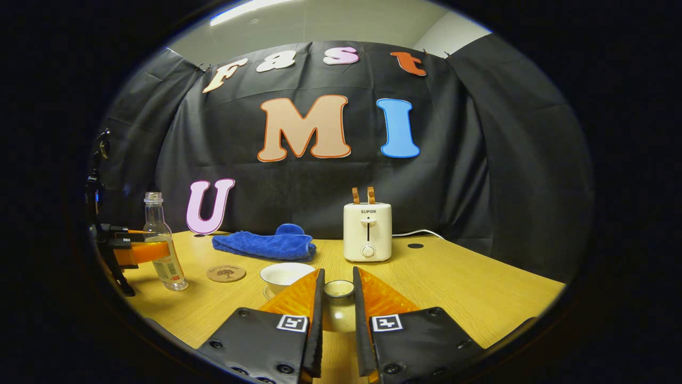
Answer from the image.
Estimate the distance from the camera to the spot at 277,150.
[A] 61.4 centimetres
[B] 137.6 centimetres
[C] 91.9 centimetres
A
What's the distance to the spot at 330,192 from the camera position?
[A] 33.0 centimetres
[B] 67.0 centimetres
B
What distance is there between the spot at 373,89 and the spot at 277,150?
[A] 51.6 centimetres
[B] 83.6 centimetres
A
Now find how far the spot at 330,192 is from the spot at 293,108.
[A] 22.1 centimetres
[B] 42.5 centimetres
B
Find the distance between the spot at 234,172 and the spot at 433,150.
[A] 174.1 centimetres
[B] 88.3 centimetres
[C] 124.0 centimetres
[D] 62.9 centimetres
B
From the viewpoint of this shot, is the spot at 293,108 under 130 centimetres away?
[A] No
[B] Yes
B
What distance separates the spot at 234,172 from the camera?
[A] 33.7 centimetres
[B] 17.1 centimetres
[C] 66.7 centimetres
C
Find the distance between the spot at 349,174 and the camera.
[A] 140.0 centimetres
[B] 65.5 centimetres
B
